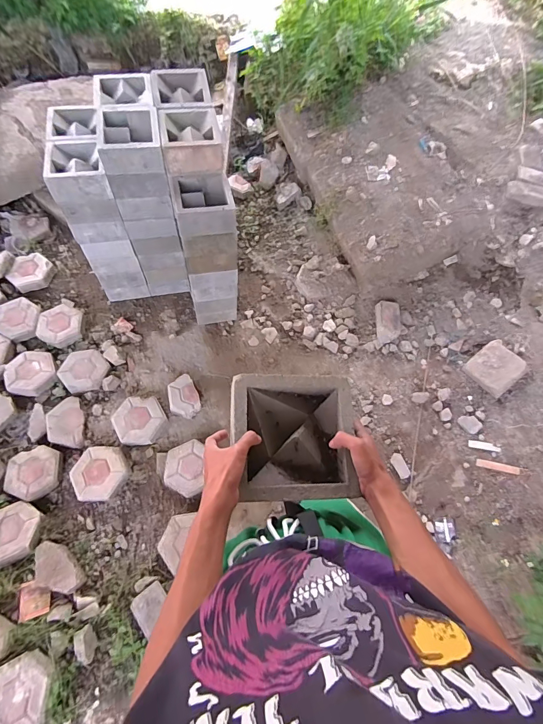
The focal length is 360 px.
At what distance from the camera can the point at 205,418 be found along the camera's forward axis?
5.183 ft

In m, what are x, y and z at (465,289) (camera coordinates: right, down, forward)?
(0.976, -0.362, 1.807)

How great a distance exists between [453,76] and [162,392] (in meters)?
2.30

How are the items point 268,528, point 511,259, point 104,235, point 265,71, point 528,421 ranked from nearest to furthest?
1. point 268,528
2. point 104,235
3. point 528,421
4. point 511,259
5. point 265,71

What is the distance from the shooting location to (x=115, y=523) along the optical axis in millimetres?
1324

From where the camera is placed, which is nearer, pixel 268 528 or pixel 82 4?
pixel 268 528

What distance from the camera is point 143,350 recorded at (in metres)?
1.68

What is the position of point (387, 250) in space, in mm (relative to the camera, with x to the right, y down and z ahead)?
(548, -526, 1702)

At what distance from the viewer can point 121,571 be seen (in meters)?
1.24

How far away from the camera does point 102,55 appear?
2.05 meters

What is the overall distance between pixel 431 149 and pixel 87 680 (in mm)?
2490

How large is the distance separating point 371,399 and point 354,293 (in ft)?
1.80

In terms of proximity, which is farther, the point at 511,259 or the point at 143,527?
the point at 511,259

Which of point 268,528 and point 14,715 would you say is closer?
point 268,528

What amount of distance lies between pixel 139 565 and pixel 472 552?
1224mm

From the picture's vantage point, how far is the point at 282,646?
273 millimetres

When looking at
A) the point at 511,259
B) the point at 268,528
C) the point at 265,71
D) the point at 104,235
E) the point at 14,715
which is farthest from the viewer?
the point at 265,71

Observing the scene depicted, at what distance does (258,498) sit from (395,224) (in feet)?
5.16

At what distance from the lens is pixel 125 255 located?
153.6 cm

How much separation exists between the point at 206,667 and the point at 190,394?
4.319ft

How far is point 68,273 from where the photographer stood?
1801 mm

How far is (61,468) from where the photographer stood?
139.5 centimetres

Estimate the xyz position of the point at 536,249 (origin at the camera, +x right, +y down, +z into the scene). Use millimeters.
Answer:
(1255, -531, 1704)
